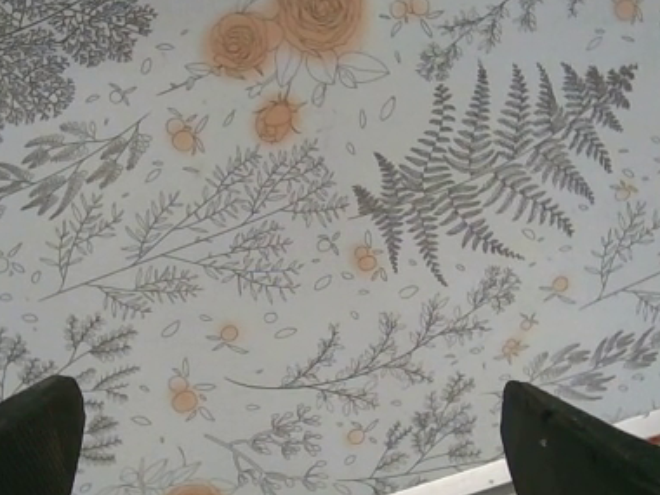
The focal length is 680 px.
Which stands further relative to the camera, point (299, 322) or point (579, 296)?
point (579, 296)

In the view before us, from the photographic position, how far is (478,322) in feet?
1.204

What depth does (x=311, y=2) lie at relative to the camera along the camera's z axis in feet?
1.088

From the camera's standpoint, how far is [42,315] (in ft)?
1.070

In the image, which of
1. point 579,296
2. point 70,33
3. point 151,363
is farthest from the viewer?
point 579,296

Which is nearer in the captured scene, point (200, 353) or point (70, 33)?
point (70, 33)

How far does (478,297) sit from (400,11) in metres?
0.149

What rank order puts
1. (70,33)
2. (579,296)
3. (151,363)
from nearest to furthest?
(70,33) → (151,363) → (579,296)

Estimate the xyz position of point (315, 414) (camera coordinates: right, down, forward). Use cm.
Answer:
(-0.8, 8.9, 35.7)

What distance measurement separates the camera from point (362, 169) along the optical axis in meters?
0.346

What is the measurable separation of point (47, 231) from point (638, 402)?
33.3cm

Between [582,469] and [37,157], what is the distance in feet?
0.935

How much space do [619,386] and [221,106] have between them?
0.871 feet

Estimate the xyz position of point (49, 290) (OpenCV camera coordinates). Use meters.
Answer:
(-0.138, 0.021, 0.325)

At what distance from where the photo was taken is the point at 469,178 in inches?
14.03

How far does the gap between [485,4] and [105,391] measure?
0.885 feet

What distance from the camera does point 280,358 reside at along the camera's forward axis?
350mm

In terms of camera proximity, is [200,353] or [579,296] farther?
[579,296]

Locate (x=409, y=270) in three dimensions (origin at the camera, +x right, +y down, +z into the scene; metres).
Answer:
(0.040, 0.012, 0.357)

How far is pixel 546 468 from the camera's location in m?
0.124

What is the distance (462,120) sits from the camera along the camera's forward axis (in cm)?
35.2

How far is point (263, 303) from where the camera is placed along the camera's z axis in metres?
0.345

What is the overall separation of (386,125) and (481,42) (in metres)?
0.062
